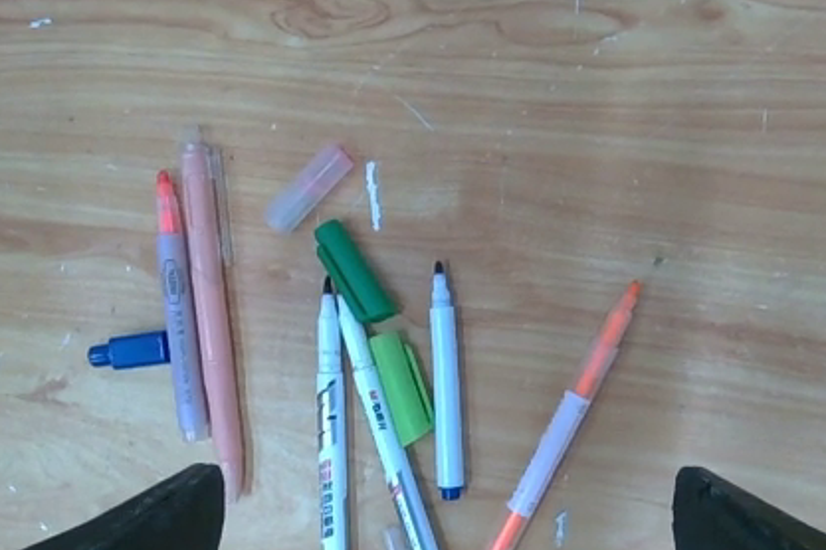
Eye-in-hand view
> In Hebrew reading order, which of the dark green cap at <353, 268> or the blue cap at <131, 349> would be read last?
The blue cap.
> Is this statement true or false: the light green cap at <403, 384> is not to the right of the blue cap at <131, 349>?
False.
